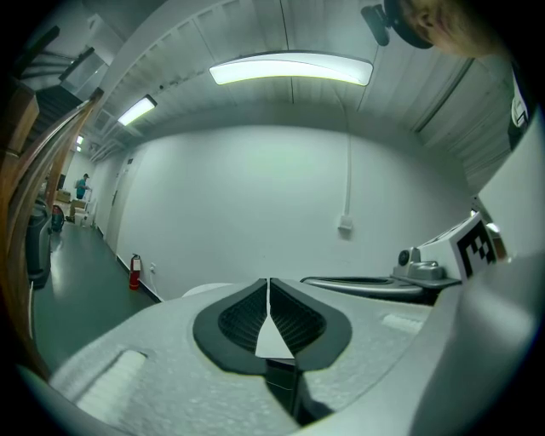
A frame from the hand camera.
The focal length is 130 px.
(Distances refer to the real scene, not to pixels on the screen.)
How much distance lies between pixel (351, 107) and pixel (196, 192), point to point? 1881mm or so.
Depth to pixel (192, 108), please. Depth: 1355mm.
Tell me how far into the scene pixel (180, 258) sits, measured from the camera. Approximately 1066mm.
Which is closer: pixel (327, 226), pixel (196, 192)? Pixel (327, 226) is closest.
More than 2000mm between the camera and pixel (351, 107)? No
